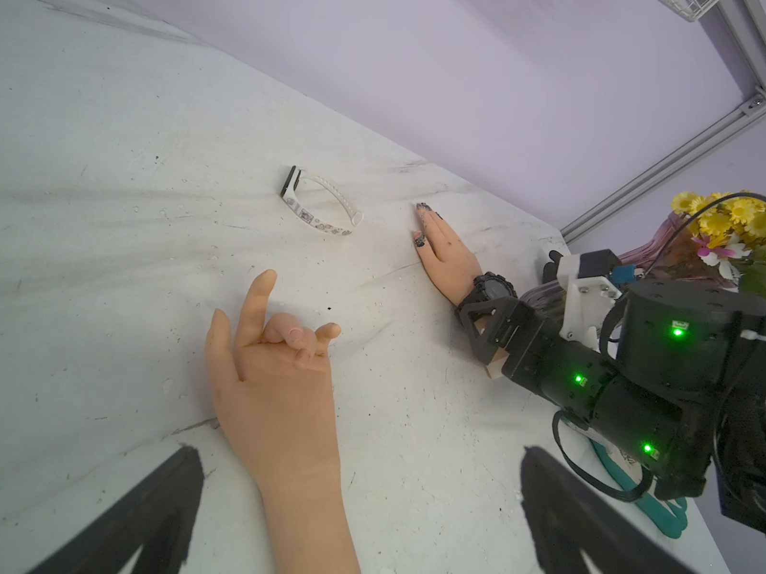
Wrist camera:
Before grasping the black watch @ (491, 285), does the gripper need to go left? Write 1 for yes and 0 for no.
0
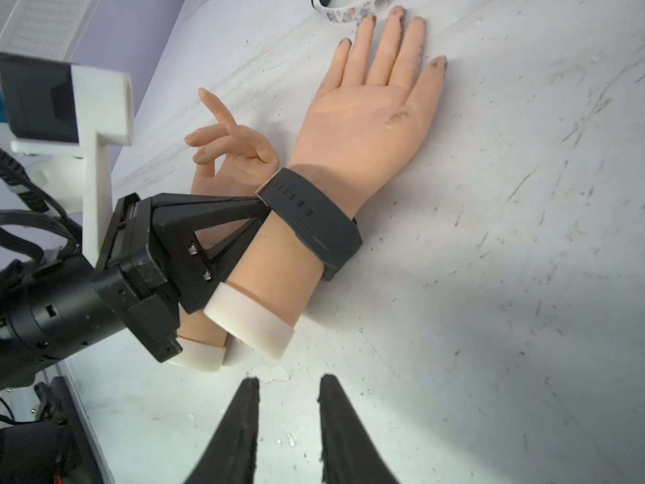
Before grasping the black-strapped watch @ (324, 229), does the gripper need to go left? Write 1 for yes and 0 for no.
0
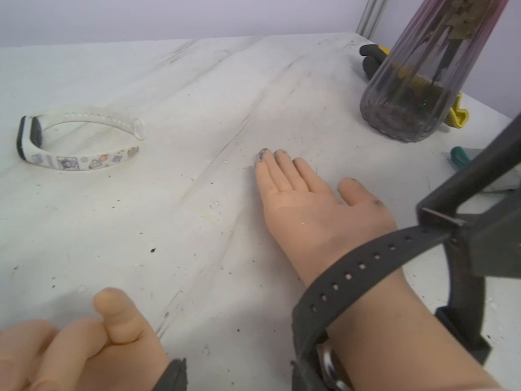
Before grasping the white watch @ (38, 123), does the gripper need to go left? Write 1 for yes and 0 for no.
1
